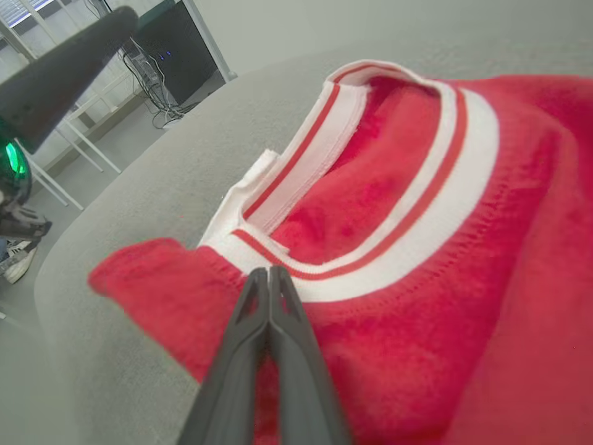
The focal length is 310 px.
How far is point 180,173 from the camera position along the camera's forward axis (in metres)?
0.347

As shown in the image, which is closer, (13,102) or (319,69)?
(13,102)

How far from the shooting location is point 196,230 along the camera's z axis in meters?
0.244

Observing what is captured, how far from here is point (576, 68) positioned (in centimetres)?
18.2

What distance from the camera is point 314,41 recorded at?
0.798m

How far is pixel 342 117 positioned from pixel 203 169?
215 mm

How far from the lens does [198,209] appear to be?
0.264m

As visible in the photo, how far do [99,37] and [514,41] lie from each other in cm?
27.1

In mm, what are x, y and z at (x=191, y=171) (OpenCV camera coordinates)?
(-119, -58, 334)

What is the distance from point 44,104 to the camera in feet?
0.358

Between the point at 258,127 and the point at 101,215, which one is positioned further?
the point at 101,215

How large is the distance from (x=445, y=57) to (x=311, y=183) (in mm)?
205

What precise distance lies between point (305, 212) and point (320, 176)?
0.018 m

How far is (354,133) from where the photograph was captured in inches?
5.59

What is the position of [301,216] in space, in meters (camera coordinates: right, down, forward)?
(0.002, -0.003, 0.133)

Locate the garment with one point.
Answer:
(485, 279)

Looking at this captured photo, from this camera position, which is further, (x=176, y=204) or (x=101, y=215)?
(x=101, y=215)

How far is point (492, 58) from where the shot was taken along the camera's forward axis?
0.231 m
